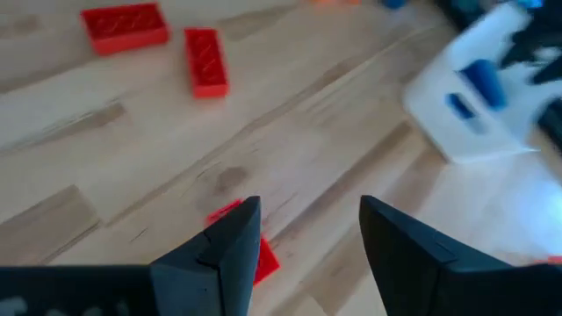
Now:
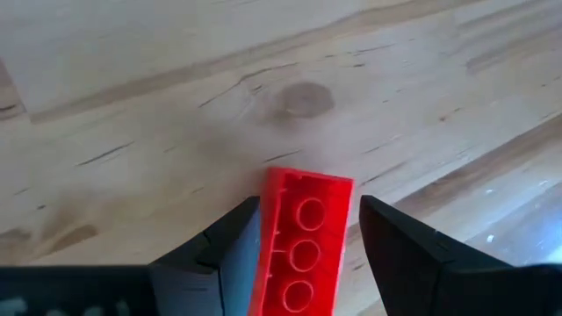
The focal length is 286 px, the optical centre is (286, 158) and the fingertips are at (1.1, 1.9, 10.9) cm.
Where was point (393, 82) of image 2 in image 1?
[276, 152]
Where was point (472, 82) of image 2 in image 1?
[324, 137]
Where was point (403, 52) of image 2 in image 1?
[276, 136]
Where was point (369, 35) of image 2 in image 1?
[255, 134]
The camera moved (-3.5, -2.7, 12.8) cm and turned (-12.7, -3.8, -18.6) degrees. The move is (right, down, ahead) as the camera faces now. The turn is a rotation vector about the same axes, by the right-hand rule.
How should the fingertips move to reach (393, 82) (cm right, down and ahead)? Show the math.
Same point in image 1: (276, 152)
Lens distortion: small
Corrected for the turn = (276, 152) rotated by (12.7, 3.8, 18.6) degrees = (308, 88)
Disparity in x = 308 − 393 = -85 px
Pixels from centre = 308 − 286 = 22 px
Depth = (focal length × move right − pixels from centre × move ahead) ÷ disparity = (286 × (-3.5) − 22 × 12.8) ÷ (-85) = (-1001 − 281.6) ÷ (-85) = -1282.6 ÷ (-85) = 15.1 cm
Right of the camera = (x − centre x) × depth ÷ focal length = (393 − 286) × 15.1 ÷ 286 = 5.6 cm
Down from the camera = (y − centre y) × depth ÷ focal length = (82 − 158) × 15.1 ÷ 286 = -4.0 cm
Offset = (right, down, depth) − fingertips = (5.6, -4.0, 15.1) − (1.1, 1.9, 10.9) = (4.5, -5.9, 4.2) cm
Between the fingers? no
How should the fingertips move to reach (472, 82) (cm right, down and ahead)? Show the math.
Same point in image 1: (324, 137)
Lens distortion: small
Corrected for the turn = (324, 137) rotated by (12.7, 3.8, 18.6) degrees = (361, 89)
Disparity in x = 361 − 472 = -111 px
Pixels from centre = 361 − 286 = 75 px
Depth = (focal length × move right − pixels from centre × move ahead) ÷ disparity = (286 × (-3.5) − 75 × 12.8) ÷ (-111) = (-1001 − 960) ÷ (-111) = -1961 ÷ (-111) = 17.7 cm
Right of the camera ≈ 11.7 cm
Down from the camera ≈ -4.8 cm
Offset = (right, down, depth) − fingertips = (11.7, -4.8, 17.7) − (1.1, 1.9, 10.9) = (10.6, -6.7, 6.8) cm
Between the fingers? no
